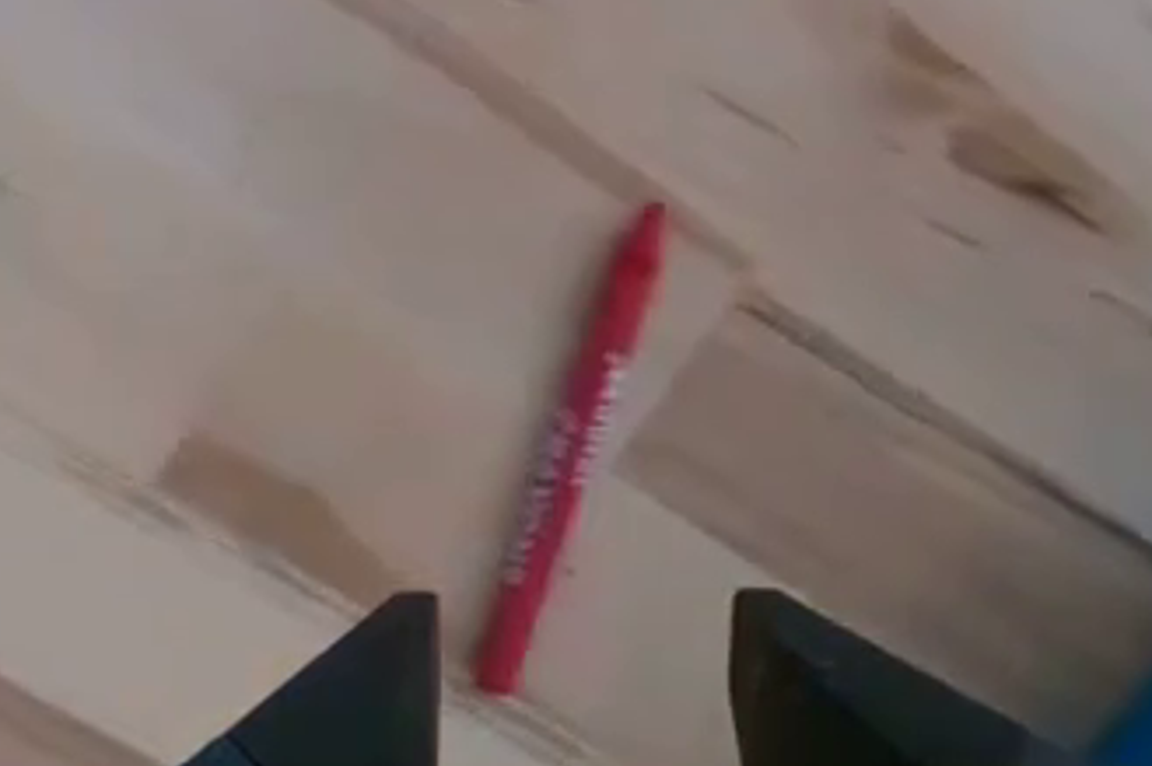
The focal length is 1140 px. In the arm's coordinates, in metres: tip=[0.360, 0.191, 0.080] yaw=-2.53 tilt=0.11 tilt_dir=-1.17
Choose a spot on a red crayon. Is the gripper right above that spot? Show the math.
Red crayon: pixel (628, 288)
Spot straight below the gripper: (541, 427)
Gap right in the picture ≈ 0.014 m
Gap up in the picture ≈ 0.023 m
Picture right, in the arm's axes = (cos(yaw), sin(yaw)) = (cos(-2.53), sin(-2.53)) = (-0.819, -0.574)
Picture up, in the arm's axes = (-sin(yaw), cos(yaw)) = (0.574, -0.819)
Move = gap right × picture right + gap up × picture up = 0.014 × (-0.819, -0.574) + 0.023 × (0.574, -0.819) = (0.002, -0.027) m
Goal = tip + move = (0.360, 0.191) + (0.002, -0.027) = (0.362, 0.164) m
Distance to move = √(0.002² + (-0.027)²) = 0.027 m
Lined up (within 0.02 m)? 0.027 ≥ 0.02, so no
